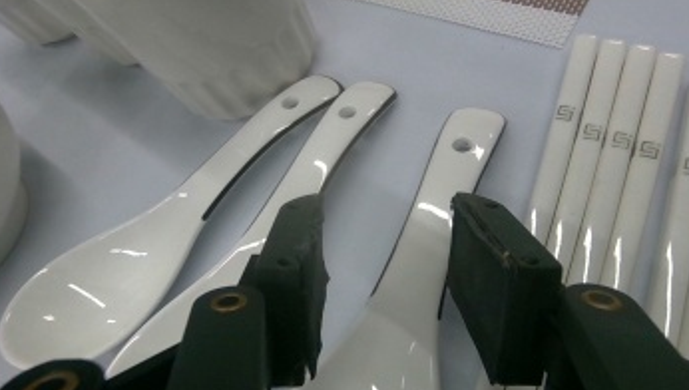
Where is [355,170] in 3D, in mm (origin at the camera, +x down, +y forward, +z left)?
(-8, 145, -4)

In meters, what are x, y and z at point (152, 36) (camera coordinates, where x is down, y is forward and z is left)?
(-0.046, 0.125, 0.055)

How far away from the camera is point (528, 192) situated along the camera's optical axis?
0.410 feet

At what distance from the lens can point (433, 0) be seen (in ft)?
0.55

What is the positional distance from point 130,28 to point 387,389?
0.12 m

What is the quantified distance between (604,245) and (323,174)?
7.9 cm

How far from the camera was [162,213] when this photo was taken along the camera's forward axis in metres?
0.15

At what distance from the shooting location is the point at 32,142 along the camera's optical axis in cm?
20.1

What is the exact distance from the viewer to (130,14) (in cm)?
11.7

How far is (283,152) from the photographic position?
151 millimetres

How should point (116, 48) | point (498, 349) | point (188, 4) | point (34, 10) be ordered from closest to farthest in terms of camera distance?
point (498, 349), point (188, 4), point (116, 48), point (34, 10)

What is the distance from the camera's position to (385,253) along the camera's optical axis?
0.13 metres

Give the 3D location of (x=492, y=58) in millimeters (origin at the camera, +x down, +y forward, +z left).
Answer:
(-47, 149, -51)

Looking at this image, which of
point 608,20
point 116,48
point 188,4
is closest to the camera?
point 188,4

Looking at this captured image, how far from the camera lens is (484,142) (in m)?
0.13

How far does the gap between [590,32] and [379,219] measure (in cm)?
9.4

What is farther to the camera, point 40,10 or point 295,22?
point 40,10

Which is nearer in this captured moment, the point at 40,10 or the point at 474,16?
the point at 474,16

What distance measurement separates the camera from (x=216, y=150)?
0.17 meters

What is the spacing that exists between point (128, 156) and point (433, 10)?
0.445 ft

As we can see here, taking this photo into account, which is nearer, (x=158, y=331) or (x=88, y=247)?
(x=158, y=331)

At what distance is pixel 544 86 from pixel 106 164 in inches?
6.72

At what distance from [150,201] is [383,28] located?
11.2 centimetres
